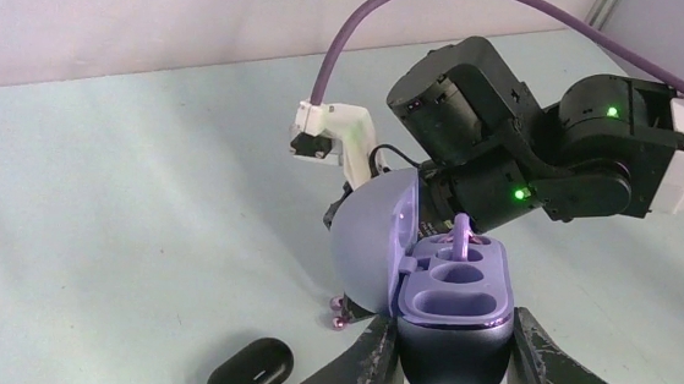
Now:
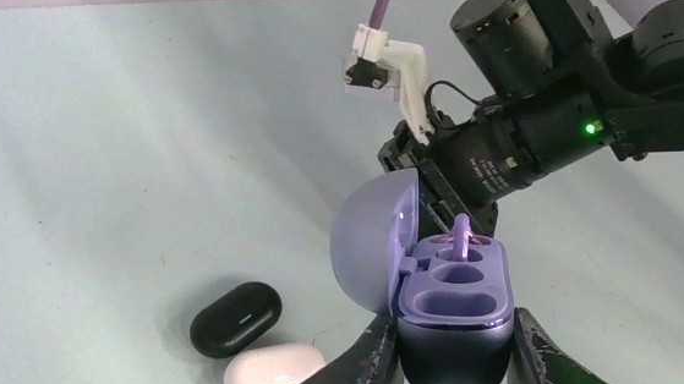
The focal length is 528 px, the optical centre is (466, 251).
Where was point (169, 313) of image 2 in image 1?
[186, 371]
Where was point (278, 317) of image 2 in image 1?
[290, 371]
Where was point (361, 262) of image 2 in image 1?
moved
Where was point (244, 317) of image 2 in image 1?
[257, 373]
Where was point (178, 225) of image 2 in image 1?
[193, 284]
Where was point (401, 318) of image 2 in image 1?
on the gripper
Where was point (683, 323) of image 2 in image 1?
out of view
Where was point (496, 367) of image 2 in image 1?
on the gripper
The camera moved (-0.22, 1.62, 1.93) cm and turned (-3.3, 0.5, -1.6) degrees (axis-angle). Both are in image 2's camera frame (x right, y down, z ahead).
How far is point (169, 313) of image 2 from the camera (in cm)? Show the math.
Match in image 1: (186, 371)
Lens distortion: small
With the camera's turn undone = (186, 371) rotated by (3.3, -0.5, 1.6) degrees = (180, 332)
Disparity in y = 332 - 313 = 19 px
Pixels from centre = 332 - 251 = 81 px
Depth = (focal length * move down - pixels from centre * move ahead) / disparity = (528 * 1.62 - 81 * 1.93) / 19 = (855.36 - 156.33) / 19 = 699.03 / 19 = 36.8 cm
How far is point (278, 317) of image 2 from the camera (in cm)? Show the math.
Match in image 1: (290, 371)
Lens distortion: small
With the camera's turn undone = (290, 371) rotated by (3.3, -0.5, 1.6) degrees = (284, 335)
Disparity in y = 335 - 317 = 18 px
Pixels from centre = 335 - 251 = 84 px
Depth = (focal length * move down - pixels from centre * move ahead) / disparity = (528 * 1.62 - 84 * 1.93) / 18 = (855.36 - 162.12) / 18 = 693.24 / 18 = 38.5 cm
